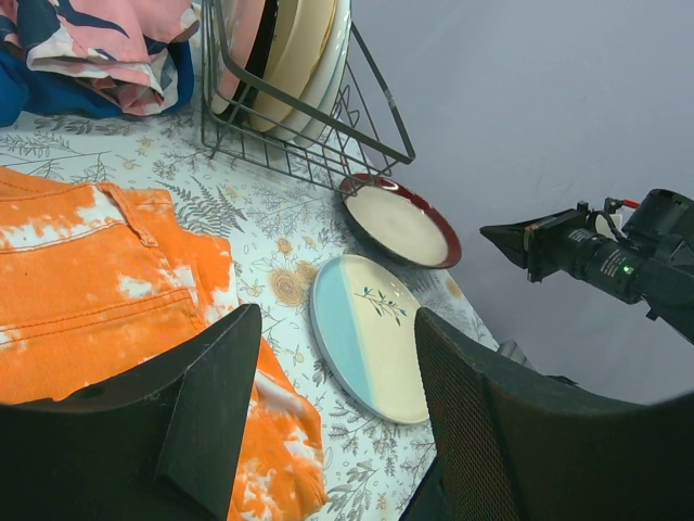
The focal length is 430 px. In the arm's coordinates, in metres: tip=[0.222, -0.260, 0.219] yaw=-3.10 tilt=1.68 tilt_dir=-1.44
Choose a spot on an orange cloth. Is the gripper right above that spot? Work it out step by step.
Orange cloth: pixel (106, 284)
Where the gripper would land: (115, 481)
Gap right in the image ~ -0.060 m
Gap up in the image ~ 0.092 m
Image right, in the arm's axes = (cos(yaw), sin(yaw)) = (cos(-3.10), sin(-3.10)) = (-0.999, -0.042)
Image up, in the arm's axes = (-sin(yaw), cos(yaw)) = (0.042, -0.999)
Move = gap right * image right + gap up * image up = -0.060 * (-0.999, -0.042) + 0.092 * (0.042, -0.999) = (0.064, -0.089) m
New position = tip + move = (0.222, -0.260) + (0.064, -0.089) = (0.286, -0.349) m
Distance to move = sqrt(0.064**2 + (-0.089)**2) = 0.110 m
Lined up (within 0.02 m)? 0.110 >= 0.02, so no
